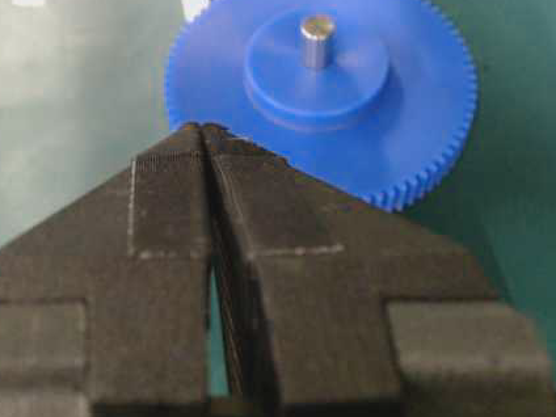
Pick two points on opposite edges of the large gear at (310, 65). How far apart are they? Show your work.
Real size ≈ 11.8 cm
Edge pixels: (194, 21), (470, 126)
Size in the image = √((470 - 194)² + (126 - 21)²) = 295 px
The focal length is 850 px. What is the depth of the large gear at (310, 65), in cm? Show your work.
Distance from the camera = focal length × real size / size in the image = 850 × 11.8 / 295 = 34.0 cm
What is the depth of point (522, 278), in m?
0.333
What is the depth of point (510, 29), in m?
0.408
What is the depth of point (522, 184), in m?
0.358
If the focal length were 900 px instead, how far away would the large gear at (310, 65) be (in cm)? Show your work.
Distance from the camera = focal length × real size / size in the image = 900 × 11.8 / 295 = 36.0 cm
